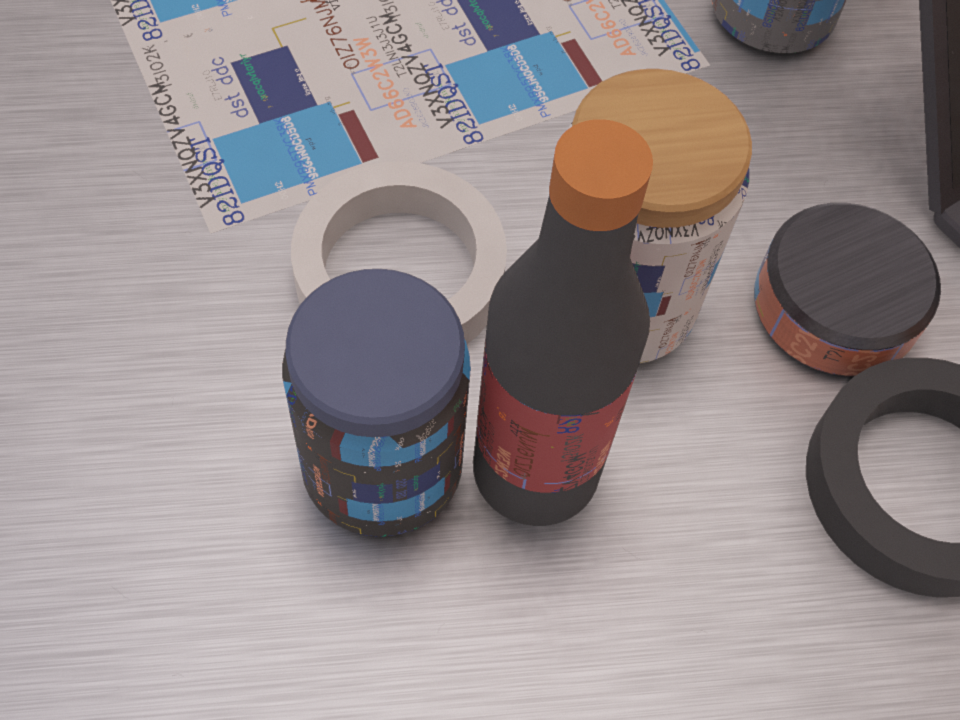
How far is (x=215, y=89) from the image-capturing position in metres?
0.67

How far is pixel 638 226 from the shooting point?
50.0 cm

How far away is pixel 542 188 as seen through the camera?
64.8 centimetres

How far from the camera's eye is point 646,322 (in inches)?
17.46

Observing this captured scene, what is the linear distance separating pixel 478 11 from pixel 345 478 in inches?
13.14

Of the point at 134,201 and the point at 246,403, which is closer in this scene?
the point at 246,403

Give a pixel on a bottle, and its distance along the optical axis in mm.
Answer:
(565, 333), 419 mm

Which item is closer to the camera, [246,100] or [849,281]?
[849,281]

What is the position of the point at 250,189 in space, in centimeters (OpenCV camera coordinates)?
(-12.0, -8.9, 63.9)

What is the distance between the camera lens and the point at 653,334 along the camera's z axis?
56.9cm

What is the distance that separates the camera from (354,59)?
2.247ft

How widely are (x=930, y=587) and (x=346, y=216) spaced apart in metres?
0.33

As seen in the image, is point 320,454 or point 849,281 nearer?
point 320,454

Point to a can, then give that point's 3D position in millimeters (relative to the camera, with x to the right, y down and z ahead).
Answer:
[846,288], at (176, -34, 585)

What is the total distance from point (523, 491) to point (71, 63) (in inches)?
14.23

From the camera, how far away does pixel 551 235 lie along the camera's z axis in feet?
1.28

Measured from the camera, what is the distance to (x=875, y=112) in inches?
26.95

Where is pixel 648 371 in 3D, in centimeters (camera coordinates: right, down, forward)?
(8.3, 0.6, 59.8)

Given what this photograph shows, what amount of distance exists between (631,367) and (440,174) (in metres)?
0.21
